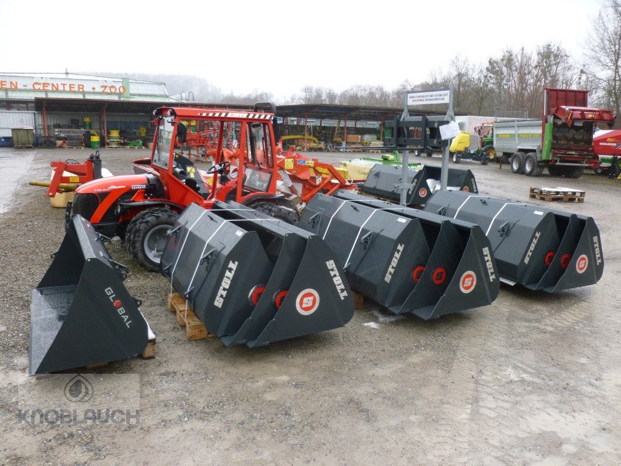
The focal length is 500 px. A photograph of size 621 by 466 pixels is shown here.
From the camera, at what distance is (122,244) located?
770cm

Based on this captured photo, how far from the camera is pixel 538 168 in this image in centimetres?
1991

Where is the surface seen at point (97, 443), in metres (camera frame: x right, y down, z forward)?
(-1.35, 1.33, 3.15)

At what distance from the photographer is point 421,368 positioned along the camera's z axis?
4.28m

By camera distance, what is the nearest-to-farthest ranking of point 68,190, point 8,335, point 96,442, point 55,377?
point 96,442 < point 55,377 < point 8,335 < point 68,190

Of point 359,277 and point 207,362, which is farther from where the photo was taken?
point 359,277

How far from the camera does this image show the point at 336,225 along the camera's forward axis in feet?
19.9

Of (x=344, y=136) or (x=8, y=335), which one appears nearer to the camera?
(x=8, y=335)

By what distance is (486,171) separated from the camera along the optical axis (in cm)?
2247

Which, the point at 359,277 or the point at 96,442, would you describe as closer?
the point at 96,442

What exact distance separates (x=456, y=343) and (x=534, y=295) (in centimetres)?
199

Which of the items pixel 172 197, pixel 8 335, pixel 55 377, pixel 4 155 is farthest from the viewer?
pixel 4 155

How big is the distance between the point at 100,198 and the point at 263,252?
3400 mm

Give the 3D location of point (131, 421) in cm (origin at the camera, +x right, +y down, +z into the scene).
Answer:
(-122, 128, 339)

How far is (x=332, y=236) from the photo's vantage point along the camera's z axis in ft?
19.9

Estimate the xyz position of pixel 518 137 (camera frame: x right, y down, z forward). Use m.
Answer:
(8.90, -4.09, 21.31)

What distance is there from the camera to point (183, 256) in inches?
199

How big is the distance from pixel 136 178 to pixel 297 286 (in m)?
3.78

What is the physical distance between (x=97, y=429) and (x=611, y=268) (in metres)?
7.30

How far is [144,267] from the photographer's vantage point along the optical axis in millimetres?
6434

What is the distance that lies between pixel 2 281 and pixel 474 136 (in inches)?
1010

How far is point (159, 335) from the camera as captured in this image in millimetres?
4719

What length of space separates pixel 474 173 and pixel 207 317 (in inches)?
753
